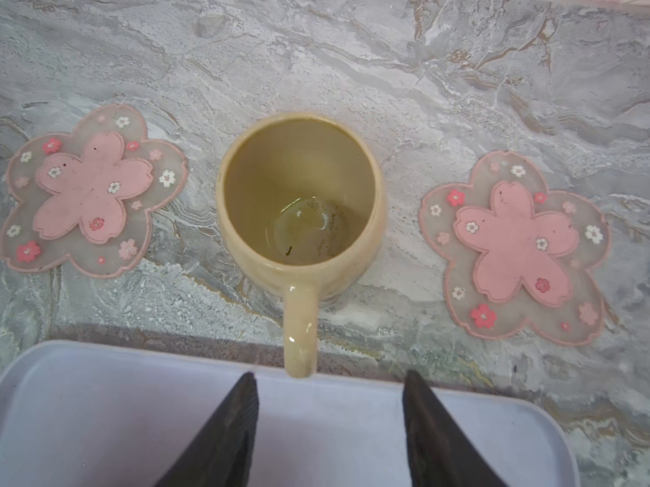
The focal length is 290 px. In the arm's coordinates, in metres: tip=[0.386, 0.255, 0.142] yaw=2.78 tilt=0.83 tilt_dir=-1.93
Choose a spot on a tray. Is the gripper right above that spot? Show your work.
Tray: at (46, 417)
Going straight down, the gripper lands at: (327, 365)
Error right in the picture ≈ -0.191 m
Error up in the picture ≈ -0.033 m
Picture right, in the arm's axes = (cos(yaw), sin(yaw)) = (cos(2.78), sin(2.78)) = (-0.935, 0.354)
Picture up, in the arm's axes = (-sin(yaw), cos(yaw)) = (-0.354, -0.935)
Move = error right × picture right + error up × picture up = -0.191 × (-0.935, 0.354) + (-0.033) × (-0.354, -0.935) = (0.190, -0.037) m
Goal = tip + move = (0.386, 0.255) + (0.190, -0.037) = (0.576, 0.218) m
Length of the move = √(0.190² + (-0.037)²) = 0.194 m
Lined up (within 0.02 m)? 0.194 ≥ 0.02, so no
